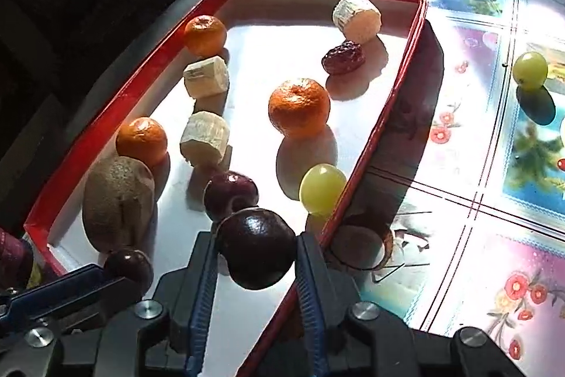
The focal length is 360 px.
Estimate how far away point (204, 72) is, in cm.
25.3
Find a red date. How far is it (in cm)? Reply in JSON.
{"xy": [346, 56], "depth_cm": 22.1}
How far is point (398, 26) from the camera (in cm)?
24.2
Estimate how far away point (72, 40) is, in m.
1.504
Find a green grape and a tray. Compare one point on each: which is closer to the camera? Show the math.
Green grape: pixel (323, 183), depth ≈ 16.9 cm
Tray: pixel (278, 20), depth ≈ 30.2 cm
Comparison: 16.9 < 30.2
Answer: green grape
